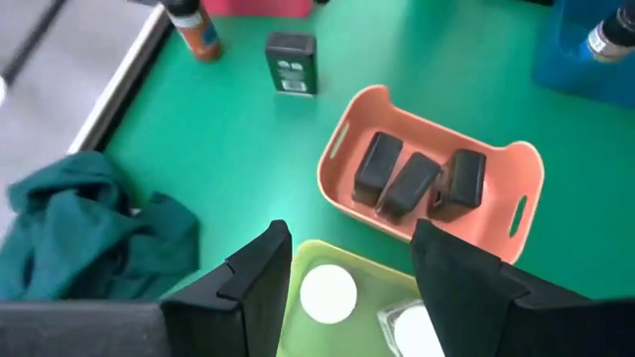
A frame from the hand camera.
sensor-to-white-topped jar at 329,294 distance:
0.261 meters
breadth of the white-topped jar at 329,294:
0.046 meters
